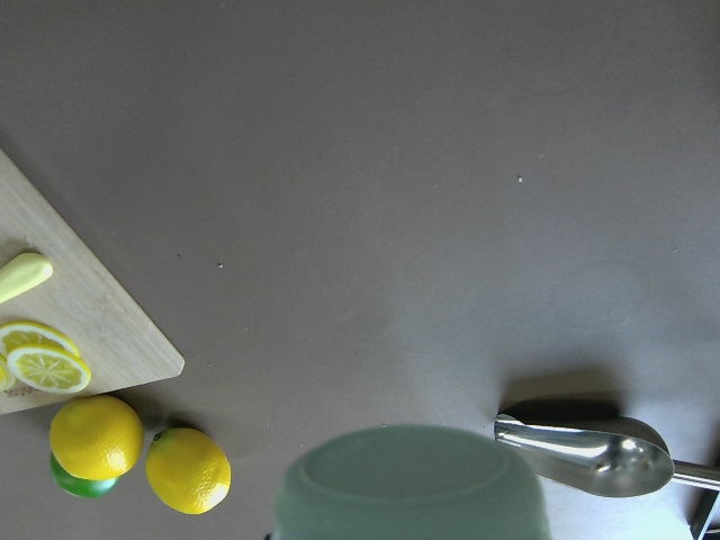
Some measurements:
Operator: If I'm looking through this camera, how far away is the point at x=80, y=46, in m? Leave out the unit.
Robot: 0.260
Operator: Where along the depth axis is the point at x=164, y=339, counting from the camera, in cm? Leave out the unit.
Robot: 40.3
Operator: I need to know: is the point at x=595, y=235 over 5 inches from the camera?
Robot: Yes.
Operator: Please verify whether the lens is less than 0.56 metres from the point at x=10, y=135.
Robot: Yes.
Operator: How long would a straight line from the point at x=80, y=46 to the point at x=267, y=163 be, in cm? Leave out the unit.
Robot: 10.9
